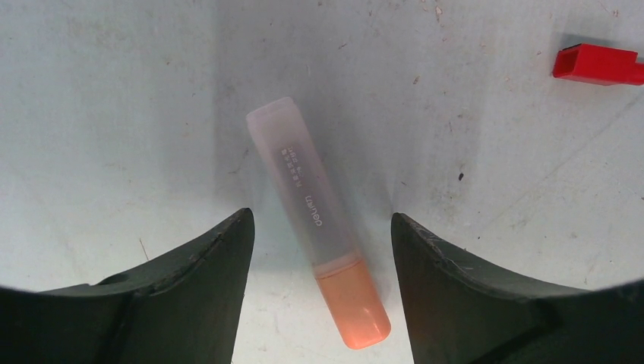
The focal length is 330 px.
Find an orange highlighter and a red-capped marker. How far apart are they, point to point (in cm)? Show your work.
Orange highlighter: at (278, 129), depth: about 13.7 cm
Red-capped marker: at (588, 64), depth: about 13.0 cm
Gap in the image plane: about 12.8 cm
Depth gap = 13.7 - 13.0 = 0.7 cm
Straight-line distance = sqrt(gap in the image plane^2 + depth gap^2) = sqrt(12.8^2 + 0.7^2) = 12.8 cm
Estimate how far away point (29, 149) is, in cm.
15.4
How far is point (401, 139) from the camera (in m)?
0.15
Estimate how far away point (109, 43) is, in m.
0.14
